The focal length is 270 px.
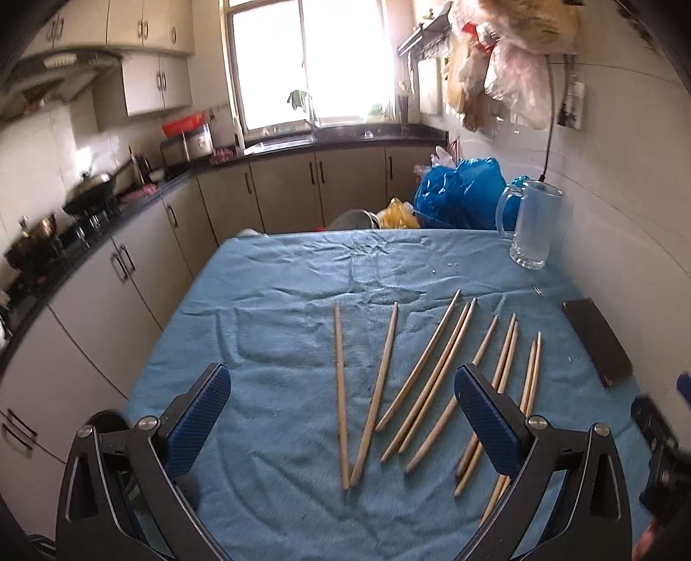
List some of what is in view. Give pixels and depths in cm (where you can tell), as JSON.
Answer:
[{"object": "blue cloth", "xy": [280, 276], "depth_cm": 43.0}, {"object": "dark cylindrical holder", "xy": [103, 420]}]

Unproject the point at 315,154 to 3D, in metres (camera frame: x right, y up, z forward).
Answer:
(-0.143, 0.701, 1.254)

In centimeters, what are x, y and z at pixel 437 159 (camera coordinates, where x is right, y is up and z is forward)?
(42.3, 58.2, 103.6)

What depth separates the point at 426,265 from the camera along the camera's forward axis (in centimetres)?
42.7

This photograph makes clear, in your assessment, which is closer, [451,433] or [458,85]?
[451,433]

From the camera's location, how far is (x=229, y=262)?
0.476 meters

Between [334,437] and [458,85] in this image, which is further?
[458,85]

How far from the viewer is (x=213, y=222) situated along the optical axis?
1.497 m

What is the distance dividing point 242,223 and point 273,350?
1394 mm

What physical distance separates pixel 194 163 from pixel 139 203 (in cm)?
54.0

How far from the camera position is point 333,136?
132.0 centimetres

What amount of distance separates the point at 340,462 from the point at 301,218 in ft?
4.674

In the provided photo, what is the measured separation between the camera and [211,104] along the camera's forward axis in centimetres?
144.2

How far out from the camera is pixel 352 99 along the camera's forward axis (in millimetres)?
1541

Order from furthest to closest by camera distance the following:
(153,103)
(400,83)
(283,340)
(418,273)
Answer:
1. (400,83)
2. (153,103)
3. (418,273)
4. (283,340)

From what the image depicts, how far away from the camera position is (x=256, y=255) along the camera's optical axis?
1.601 ft

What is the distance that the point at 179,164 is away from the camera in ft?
3.983

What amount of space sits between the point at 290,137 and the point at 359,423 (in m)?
1.797
